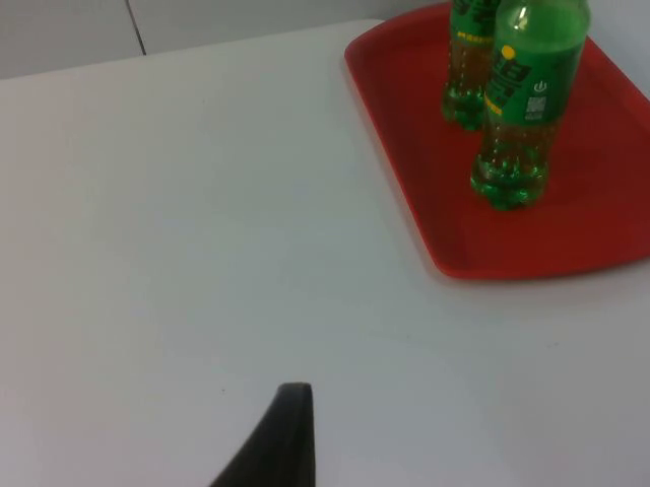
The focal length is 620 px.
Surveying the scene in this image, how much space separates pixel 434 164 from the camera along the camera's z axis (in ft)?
1.889

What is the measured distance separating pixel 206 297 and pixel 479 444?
23.4cm

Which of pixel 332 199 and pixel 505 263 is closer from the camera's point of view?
pixel 505 263

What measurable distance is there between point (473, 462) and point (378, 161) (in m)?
0.292

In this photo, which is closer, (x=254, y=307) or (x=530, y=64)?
(x=530, y=64)

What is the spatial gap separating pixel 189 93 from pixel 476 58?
310 millimetres

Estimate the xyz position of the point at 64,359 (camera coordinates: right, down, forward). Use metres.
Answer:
(-0.199, 0.079, 0.472)

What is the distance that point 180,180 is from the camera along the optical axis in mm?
590

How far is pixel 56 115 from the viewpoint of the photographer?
0.668m

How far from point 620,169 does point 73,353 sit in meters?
0.481

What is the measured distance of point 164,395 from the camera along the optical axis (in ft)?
1.469

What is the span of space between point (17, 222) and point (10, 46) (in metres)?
0.236

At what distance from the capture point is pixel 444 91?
0.602 meters

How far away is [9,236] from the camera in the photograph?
557 millimetres

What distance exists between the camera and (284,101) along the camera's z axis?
2.152ft

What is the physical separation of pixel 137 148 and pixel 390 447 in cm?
39.1

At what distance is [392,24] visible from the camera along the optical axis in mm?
687

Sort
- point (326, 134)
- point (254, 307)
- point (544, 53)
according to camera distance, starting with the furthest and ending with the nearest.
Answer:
point (326, 134), point (254, 307), point (544, 53)

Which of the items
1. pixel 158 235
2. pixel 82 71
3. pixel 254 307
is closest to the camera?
pixel 254 307

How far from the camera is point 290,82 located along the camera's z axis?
0.678 meters

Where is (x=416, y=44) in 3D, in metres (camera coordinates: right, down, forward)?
(0.098, -0.234, 0.695)

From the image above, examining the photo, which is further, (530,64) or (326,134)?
(326,134)

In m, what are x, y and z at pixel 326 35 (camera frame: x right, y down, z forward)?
(-0.003, -0.257, 0.732)
